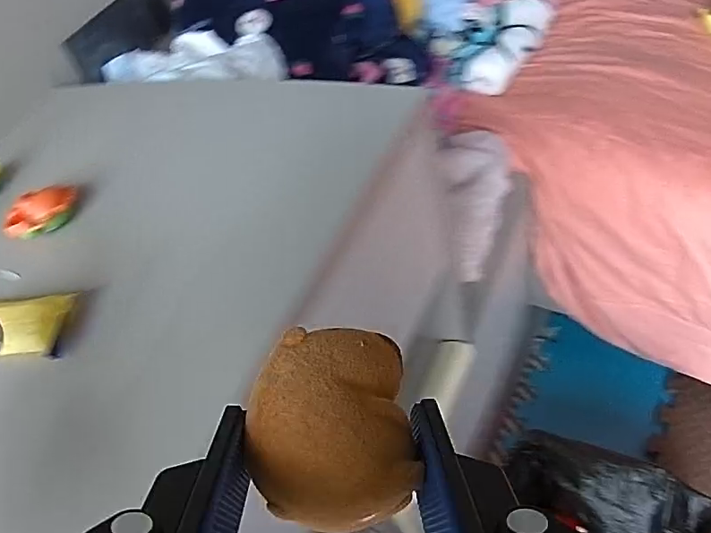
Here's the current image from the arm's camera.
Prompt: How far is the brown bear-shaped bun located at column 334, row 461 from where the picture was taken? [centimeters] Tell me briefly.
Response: Depth: 10.3 cm.

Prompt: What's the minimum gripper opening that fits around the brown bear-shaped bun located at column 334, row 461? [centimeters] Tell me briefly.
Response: I'd estimate 3.4 cm.

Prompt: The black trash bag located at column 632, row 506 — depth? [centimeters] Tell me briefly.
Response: Maybe 62.2 cm.

